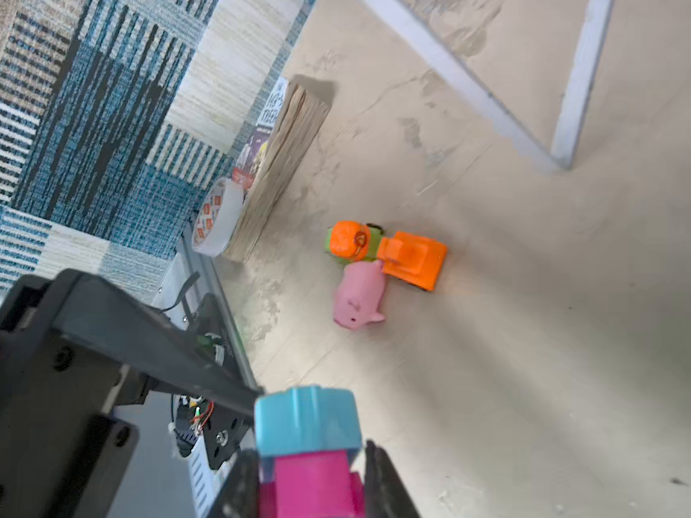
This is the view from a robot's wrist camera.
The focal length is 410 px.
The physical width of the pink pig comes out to 32 millimeters.
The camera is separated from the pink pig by 278 millimeters.
